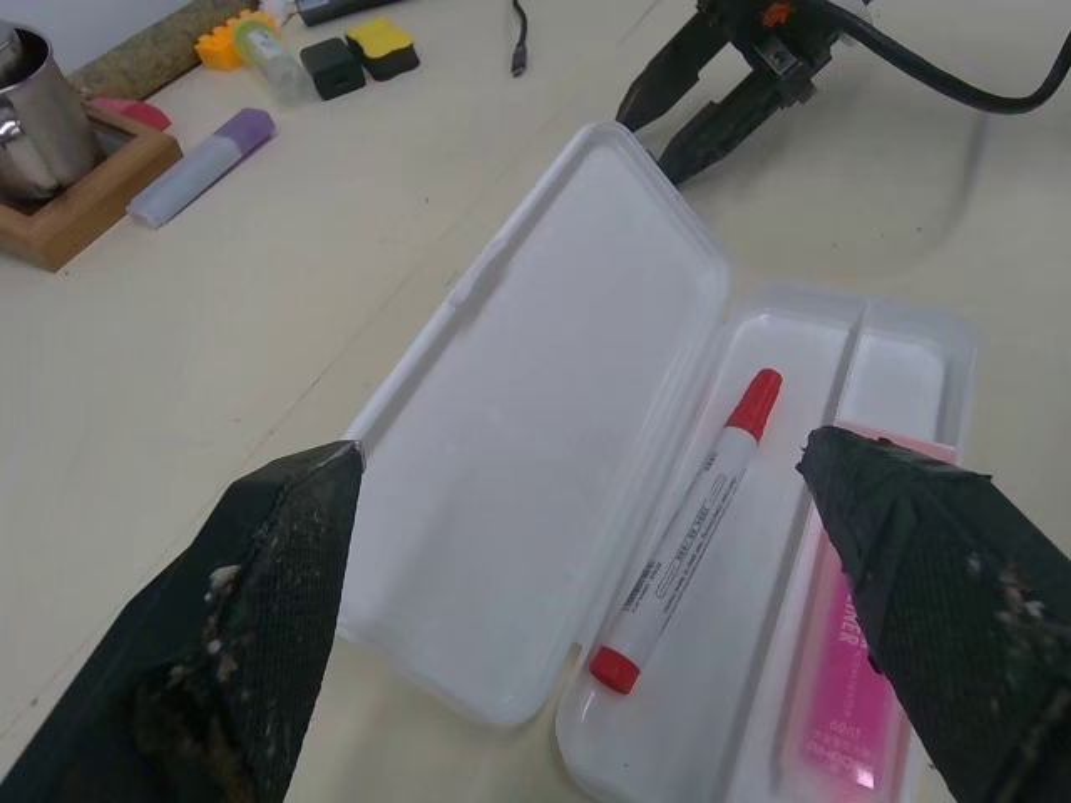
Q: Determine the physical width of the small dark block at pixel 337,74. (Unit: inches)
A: 1.3 inches
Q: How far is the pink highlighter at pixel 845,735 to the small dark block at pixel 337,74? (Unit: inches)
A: 19.4 inches
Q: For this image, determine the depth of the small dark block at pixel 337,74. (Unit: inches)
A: 18.4 inches
